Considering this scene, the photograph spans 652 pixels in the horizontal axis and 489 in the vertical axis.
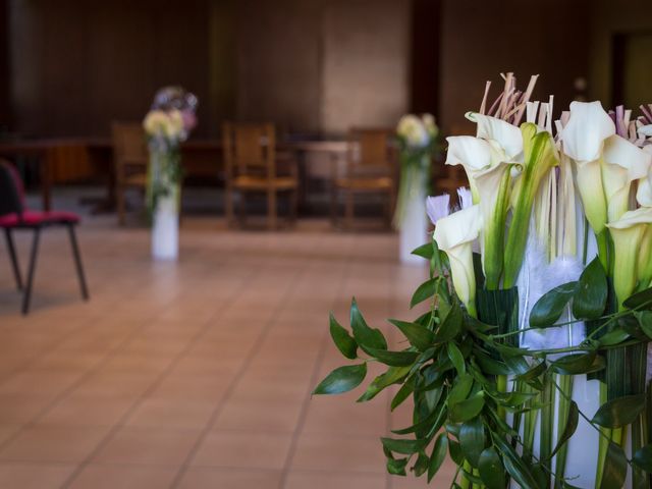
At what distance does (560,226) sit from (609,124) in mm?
126

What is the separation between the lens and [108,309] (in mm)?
5703

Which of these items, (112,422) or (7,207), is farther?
(7,207)

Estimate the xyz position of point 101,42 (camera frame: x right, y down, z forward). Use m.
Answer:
(-3.16, -2.84, 13.83)

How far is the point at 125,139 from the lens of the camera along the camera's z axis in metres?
9.60

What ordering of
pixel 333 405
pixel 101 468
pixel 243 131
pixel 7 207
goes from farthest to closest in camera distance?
1. pixel 243 131
2. pixel 7 207
3. pixel 333 405
4. pixel 101 468

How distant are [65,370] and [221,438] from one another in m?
1.22

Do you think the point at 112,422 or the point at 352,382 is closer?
the point at 352,382

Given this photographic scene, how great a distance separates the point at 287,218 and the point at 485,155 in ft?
29.7

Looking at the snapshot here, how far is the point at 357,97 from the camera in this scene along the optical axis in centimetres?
1117

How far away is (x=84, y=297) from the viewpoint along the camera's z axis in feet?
19.6

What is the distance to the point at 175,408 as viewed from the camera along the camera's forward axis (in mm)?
3789

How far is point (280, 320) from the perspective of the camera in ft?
17.9

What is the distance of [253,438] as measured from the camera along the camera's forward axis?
342cm

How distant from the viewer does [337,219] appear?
33.4ft

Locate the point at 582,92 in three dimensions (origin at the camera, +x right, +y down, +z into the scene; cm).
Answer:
(311, -185, 1194)

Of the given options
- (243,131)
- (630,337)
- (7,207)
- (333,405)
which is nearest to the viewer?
(630,337)

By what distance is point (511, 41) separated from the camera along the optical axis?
472 inches

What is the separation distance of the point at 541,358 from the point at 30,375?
3.59m

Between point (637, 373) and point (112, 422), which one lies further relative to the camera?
point (112, 422)

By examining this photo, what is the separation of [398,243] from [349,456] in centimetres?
549

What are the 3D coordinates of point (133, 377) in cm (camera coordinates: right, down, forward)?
(-83, 57, 425)

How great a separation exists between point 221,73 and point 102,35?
6.00ft
